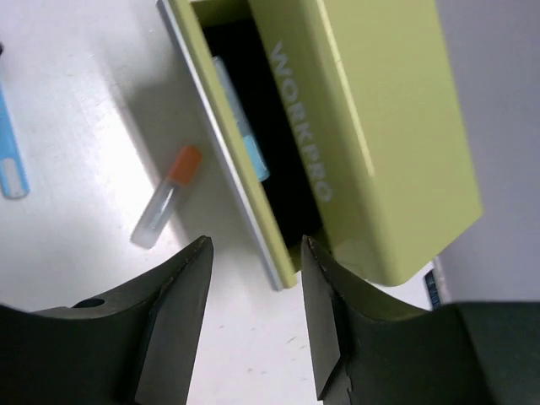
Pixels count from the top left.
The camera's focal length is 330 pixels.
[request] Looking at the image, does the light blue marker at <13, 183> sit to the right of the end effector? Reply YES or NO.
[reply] NO.
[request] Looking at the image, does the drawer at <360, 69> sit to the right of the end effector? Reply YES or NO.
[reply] YES.
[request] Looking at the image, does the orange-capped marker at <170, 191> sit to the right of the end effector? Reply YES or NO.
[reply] NO.
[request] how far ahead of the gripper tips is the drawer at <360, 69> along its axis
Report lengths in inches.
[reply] 5.6 inches.
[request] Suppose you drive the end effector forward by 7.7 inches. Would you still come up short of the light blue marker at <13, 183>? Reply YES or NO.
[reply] NO.
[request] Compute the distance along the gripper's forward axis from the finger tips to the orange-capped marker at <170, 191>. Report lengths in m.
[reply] 0.155 metres.
